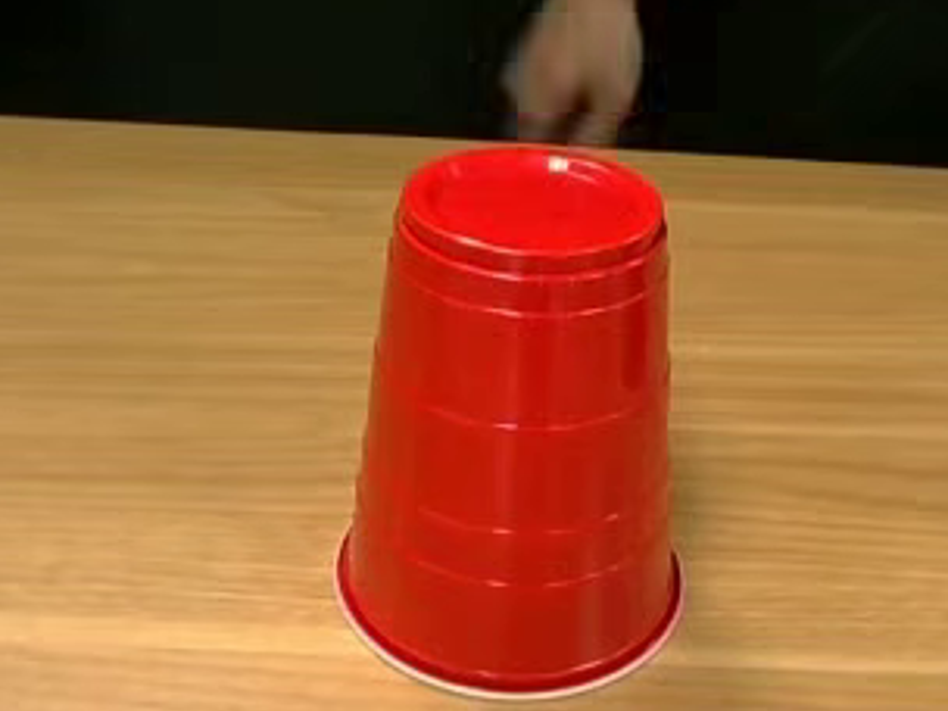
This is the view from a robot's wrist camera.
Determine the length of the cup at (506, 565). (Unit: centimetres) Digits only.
13.4

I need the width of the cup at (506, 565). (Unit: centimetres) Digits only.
7.1

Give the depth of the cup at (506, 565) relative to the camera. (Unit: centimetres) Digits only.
28.5

